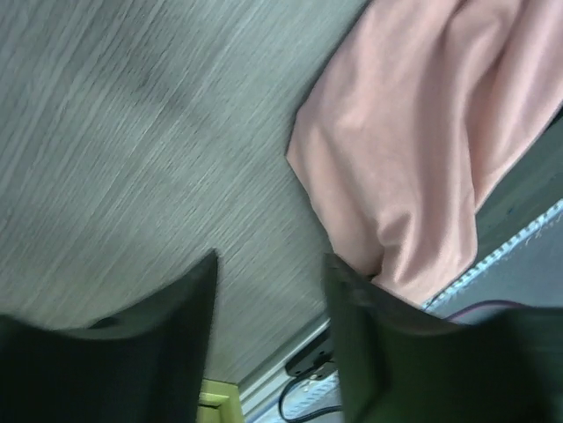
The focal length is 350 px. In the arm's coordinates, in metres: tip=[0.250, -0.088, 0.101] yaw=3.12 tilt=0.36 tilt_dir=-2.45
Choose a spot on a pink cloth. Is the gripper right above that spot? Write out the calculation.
Pink cloth: pixel (436, 92)
Going straight down, the gripper lands at: (237, 161)
Gap right in the picture ≈ 0.126 m
Gap up in the picture ≈ 0.036 m
Picture right, in the arm's axes = (cos(yaw), sin(yaw)) = (cos(3.12), sin(3.12)) = (-1.000, 0.022)
Picture up, in the arm's axes = (-sin(yaw), cos(yaw)) = (-0.022, -1.000)
Move = gap right · picture right + gap up · picture up = 0.126 · (-1.000, 0.022) + 0.036 · (-0.022, -1.000) = (-0.127, -0.033) m
New position = tip + move = (0.250, -0.088) + (-0.127, -0.033) = (0.123, -0.121) m
Distance to move = √((-0.127)² + (-0.033)²) = 0.131 m
Lined up (within 0.02 m)? 0.131 ≥ 0.02, so no
